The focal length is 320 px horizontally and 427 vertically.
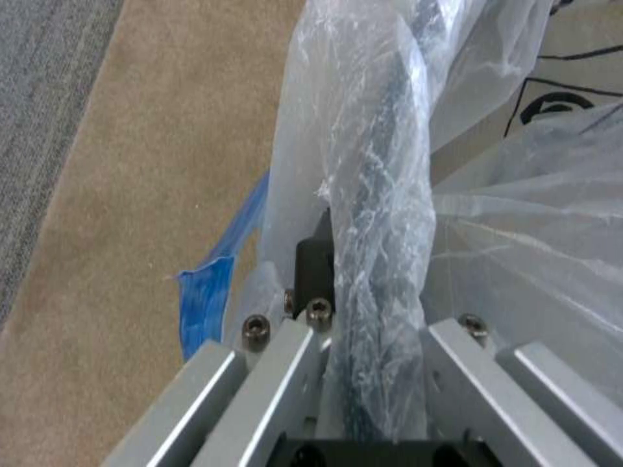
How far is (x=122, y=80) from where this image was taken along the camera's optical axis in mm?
531

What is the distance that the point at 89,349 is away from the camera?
1.325 feet

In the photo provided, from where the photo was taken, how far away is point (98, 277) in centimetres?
42.5

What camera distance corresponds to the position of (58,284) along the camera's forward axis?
1.369 feet

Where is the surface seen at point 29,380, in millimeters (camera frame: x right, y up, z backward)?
(-354, -138, -394)

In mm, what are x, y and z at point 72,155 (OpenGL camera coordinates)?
(-365, 91, -480)

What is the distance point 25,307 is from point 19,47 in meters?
0.34

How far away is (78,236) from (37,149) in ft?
0.50

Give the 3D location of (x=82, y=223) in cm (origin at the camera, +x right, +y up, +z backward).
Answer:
(-32.4, 1.2, -44.4)

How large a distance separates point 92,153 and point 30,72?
16.4 cm

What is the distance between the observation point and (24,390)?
0.39 metres

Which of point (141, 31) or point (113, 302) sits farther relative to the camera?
point (141, 31)

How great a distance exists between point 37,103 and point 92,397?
371mm

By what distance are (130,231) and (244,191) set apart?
17.0cm

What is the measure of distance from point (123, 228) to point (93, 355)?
13.2 cm

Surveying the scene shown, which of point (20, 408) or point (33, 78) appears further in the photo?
point (33, 78)

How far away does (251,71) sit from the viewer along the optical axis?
1.881 ft

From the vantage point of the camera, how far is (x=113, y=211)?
45.6cm

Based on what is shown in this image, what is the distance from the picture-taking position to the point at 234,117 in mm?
545

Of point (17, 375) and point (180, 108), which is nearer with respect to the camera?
point (17, 375)

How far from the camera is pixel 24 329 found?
406mm
